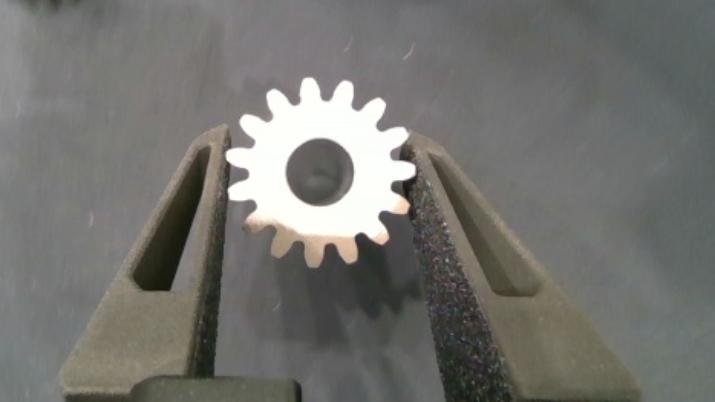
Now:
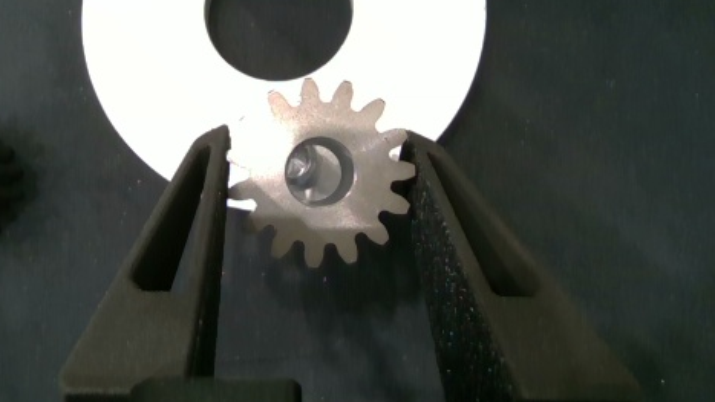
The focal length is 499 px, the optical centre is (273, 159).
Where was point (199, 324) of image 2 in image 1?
on the gripper
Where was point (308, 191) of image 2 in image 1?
moved
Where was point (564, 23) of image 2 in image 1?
out of view
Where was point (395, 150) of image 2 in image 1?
on the gripper
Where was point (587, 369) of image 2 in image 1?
on the gripper
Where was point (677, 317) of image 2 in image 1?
out of view
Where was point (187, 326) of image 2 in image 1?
on the gripper
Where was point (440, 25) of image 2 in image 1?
out of view
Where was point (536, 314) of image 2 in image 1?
on the gripper
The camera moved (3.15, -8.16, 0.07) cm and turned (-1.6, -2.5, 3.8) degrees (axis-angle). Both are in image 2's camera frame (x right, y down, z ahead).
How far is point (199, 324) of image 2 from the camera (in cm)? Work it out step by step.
Same point in image 1: it moves with the camera, so can't triangulate
Depth ≈ 7.0 cm
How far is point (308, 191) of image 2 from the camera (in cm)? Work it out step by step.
Same point in image 1: it moved, so can't triangulate
Depth ≈ 11.2 cm
